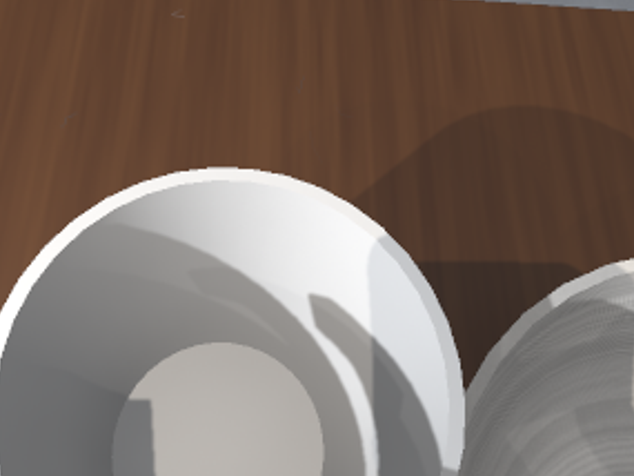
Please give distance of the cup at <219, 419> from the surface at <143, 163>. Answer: 85 millimetres
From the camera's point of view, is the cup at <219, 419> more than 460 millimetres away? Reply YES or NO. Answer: NO
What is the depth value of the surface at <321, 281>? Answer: 184 millimetres
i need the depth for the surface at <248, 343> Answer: 224 millimetres
